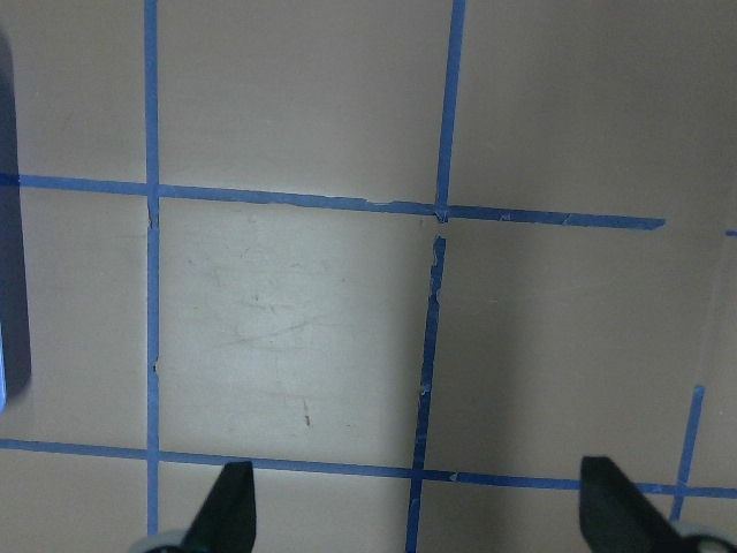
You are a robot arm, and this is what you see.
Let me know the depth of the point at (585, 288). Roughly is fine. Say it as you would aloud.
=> forty-five centimetres
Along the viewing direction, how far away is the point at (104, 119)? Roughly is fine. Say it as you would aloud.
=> forty-three centimetres
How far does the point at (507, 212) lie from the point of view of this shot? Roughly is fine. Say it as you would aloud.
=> forty-four centimetres
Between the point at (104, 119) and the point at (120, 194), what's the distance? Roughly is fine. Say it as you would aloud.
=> six centimetres
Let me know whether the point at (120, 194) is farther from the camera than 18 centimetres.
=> yes
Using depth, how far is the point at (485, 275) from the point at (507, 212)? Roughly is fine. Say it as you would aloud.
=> six centimetres
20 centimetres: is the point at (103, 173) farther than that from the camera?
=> yes
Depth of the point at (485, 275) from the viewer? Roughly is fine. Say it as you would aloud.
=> forty-five centimetres
